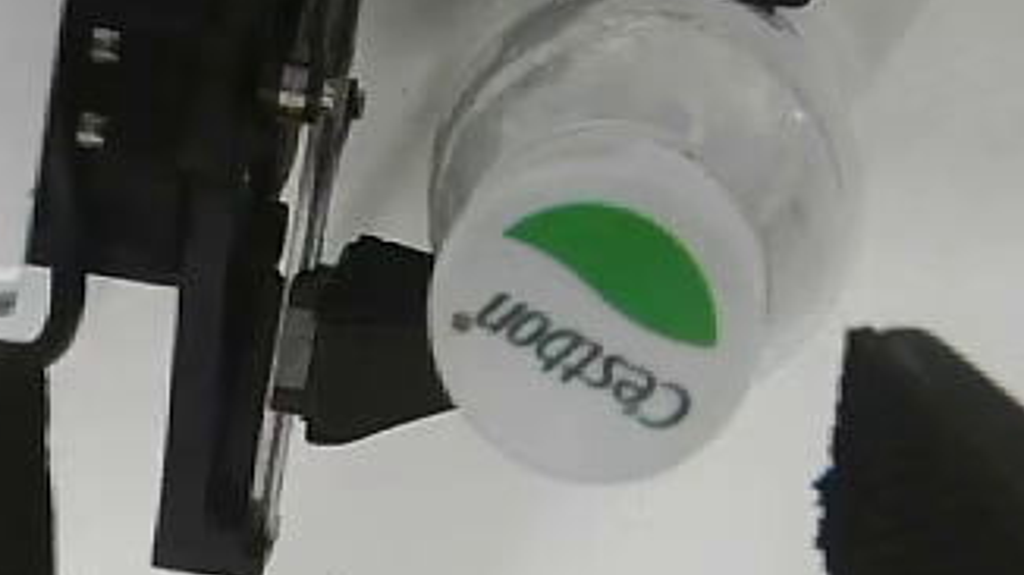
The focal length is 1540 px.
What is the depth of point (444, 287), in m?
0.15
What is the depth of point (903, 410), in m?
0.10
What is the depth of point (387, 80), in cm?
32.6
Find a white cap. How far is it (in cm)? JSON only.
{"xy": [601, 274], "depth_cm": 14.3}
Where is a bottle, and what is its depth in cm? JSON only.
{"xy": [645, 164], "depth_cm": 14.6}
